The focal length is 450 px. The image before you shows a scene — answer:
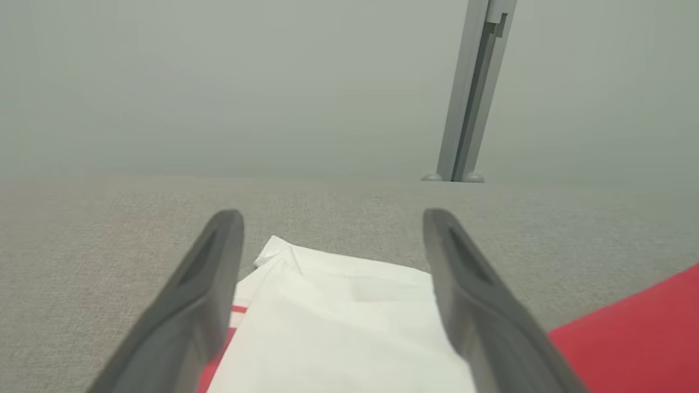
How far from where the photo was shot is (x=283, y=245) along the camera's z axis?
1.001ft

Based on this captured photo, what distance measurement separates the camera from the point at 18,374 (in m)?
0.218

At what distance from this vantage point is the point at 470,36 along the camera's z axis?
0.673 m

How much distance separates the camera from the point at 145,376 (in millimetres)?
65

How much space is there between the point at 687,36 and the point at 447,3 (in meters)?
0.387

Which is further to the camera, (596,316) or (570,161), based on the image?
(570,161)

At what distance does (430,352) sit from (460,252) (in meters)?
0.135

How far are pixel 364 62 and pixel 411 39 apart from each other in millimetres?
76

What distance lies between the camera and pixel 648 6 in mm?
668

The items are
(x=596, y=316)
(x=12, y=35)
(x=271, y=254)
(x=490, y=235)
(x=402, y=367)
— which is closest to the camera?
(x=402, y=367)

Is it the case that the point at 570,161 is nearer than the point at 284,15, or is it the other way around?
the point at 284,15

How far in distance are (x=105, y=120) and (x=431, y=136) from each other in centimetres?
50.7

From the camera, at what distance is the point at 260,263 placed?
0.295 meters

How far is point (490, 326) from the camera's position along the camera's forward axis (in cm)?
7.4

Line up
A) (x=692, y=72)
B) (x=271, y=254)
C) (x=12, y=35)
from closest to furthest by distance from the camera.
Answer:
(x=271, y=254)
(x=12, y=35)
(x=692, y=72)

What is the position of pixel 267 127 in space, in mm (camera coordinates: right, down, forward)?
(-130, -109, 706)

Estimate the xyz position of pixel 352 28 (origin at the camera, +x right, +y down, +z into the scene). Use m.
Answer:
(0.003, -0.242, 0.647)

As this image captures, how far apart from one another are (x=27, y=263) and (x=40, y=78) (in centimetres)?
47.0

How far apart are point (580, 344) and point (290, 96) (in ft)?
1.793

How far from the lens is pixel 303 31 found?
25.30 inches

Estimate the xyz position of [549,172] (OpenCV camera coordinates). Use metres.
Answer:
(0.346, -0.042, 0.796)

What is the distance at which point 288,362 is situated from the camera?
210 millimetres

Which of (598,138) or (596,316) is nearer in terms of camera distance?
(596,316)
